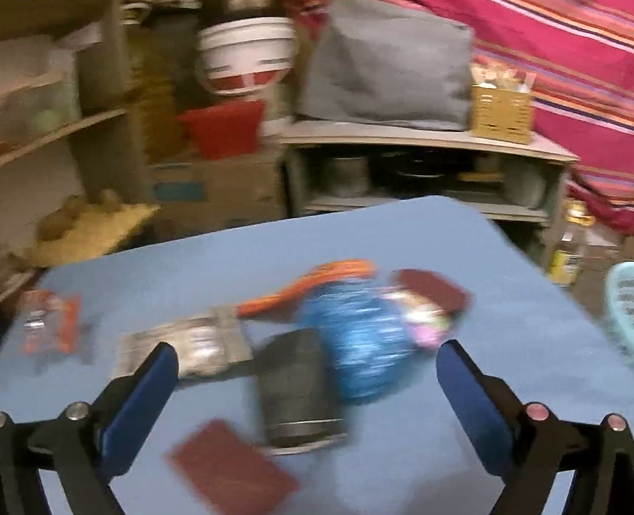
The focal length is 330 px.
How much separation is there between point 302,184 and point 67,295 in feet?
2.042

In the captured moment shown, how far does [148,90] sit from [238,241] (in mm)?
635

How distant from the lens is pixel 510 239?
3.322 feet

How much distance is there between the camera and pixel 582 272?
1084mm

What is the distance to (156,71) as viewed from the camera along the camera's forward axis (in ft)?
2.459

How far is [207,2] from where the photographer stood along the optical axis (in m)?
0.705

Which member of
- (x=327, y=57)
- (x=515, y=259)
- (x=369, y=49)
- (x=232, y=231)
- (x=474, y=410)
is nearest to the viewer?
(x=474, y=410)

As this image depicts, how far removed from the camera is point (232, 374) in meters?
0.269

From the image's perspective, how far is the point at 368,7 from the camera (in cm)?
66.9

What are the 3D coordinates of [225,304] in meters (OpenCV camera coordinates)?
(-0.100, 0.052, 0.348)

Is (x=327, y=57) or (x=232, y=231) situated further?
(x=327, y=57)

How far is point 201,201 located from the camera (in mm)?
750

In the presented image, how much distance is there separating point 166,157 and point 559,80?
4.325 feet

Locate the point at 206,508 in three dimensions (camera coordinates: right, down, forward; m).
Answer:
(-0.073, 0.172, 0.164)

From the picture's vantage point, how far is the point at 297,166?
800 millimetres

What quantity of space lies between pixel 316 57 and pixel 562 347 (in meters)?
0.907

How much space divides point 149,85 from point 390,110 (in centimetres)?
66.8

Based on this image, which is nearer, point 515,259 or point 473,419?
point 473,419

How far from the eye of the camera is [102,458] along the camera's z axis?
0.174 ft

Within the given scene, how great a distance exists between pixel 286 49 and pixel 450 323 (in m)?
0.895

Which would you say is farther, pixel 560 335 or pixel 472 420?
pixel 560 335

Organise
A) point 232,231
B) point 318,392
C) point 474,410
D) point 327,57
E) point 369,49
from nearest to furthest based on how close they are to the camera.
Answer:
point 474,410 → point 318,392 → point 232,231 → point 369,49 → point 327,57

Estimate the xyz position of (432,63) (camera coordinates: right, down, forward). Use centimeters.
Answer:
(28.7, -47.2, 66.6)
